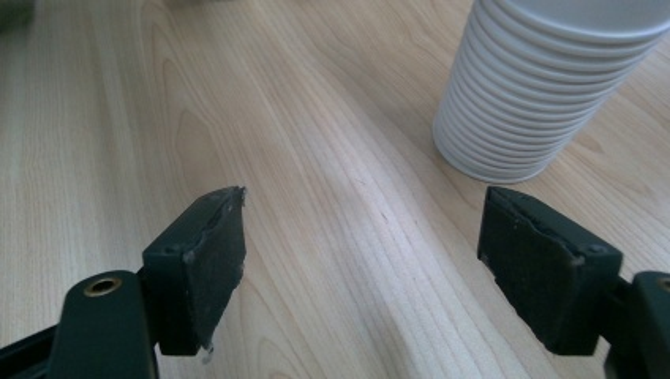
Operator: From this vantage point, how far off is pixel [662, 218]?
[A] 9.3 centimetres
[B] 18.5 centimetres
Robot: B
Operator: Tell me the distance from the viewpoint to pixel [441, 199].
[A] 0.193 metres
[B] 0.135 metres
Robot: A
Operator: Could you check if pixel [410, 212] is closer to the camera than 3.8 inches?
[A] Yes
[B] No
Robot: B
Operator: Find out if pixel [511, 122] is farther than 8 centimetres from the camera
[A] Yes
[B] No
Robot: A
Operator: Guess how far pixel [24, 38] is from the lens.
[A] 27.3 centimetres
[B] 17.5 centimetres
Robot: A
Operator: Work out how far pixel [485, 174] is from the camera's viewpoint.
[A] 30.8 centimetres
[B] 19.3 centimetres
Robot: B
